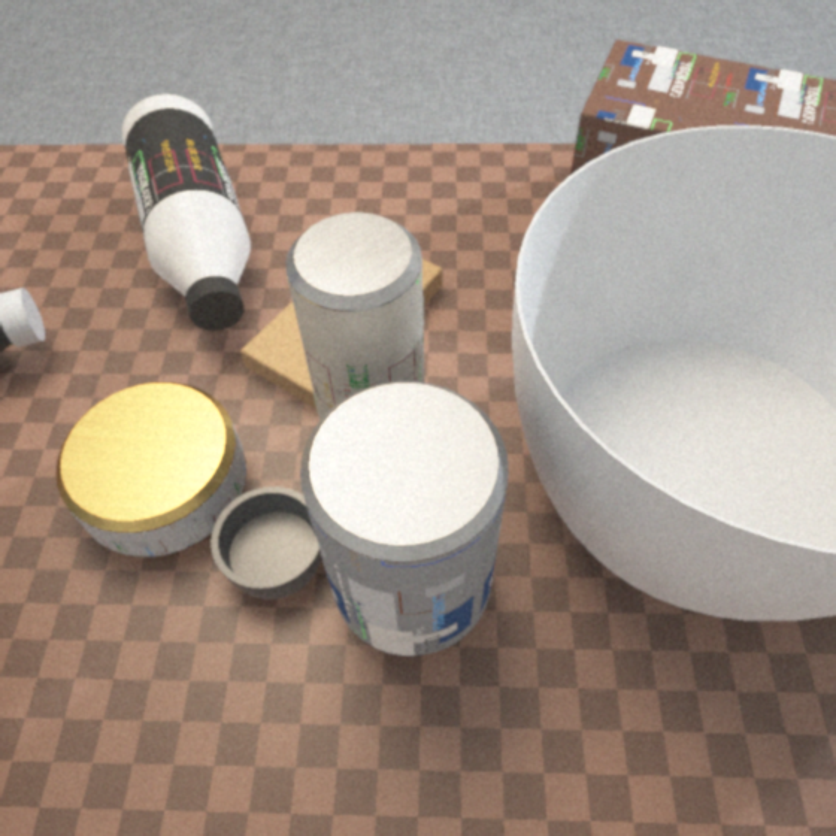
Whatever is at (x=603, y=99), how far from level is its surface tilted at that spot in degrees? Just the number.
0
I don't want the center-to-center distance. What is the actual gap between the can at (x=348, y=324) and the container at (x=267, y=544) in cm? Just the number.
2.8
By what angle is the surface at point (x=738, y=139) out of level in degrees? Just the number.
89
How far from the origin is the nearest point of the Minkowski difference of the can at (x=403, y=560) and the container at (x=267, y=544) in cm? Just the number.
0.5
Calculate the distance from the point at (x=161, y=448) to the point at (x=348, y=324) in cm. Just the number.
13.1
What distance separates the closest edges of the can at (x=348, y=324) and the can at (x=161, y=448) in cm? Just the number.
4.1
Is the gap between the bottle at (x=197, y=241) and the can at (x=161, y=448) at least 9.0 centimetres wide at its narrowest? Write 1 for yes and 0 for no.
0
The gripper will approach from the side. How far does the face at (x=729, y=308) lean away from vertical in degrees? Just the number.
20
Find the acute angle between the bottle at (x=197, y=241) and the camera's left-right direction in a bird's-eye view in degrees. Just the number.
70
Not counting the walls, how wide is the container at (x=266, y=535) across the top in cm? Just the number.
4.5
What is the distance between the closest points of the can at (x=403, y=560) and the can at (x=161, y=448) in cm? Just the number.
5.8
